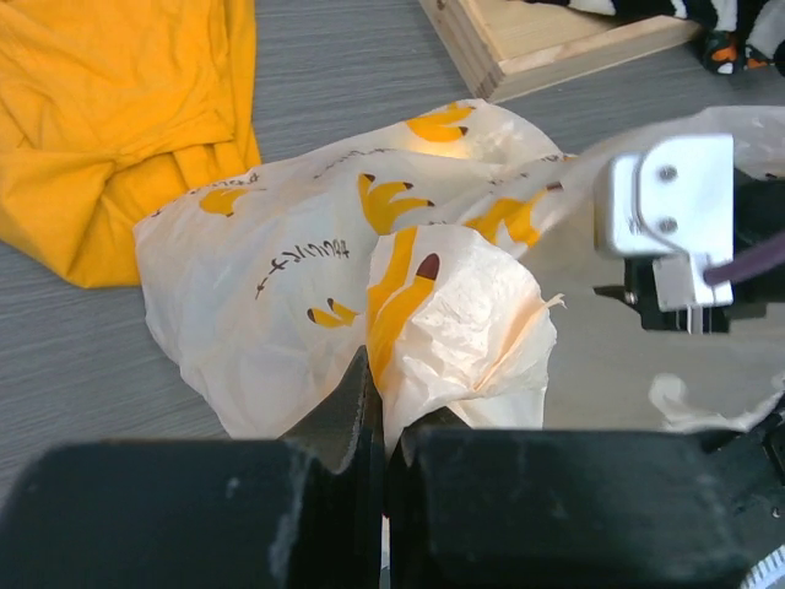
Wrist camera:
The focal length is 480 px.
the bag at <454, 324> left or right of hand: Right.
